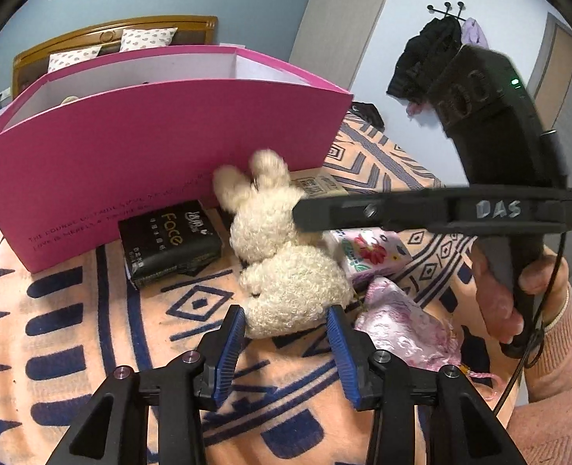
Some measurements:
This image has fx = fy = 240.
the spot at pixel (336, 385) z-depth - 4.7 inches.
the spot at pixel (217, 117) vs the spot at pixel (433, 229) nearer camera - The spot at pixel (433, 229).
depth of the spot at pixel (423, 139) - 50.8 inches.
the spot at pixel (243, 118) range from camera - 5.7 inches.
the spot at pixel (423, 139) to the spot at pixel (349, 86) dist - 28.8 inches.
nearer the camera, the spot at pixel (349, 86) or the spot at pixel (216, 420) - The spot at pixel (216, 420).
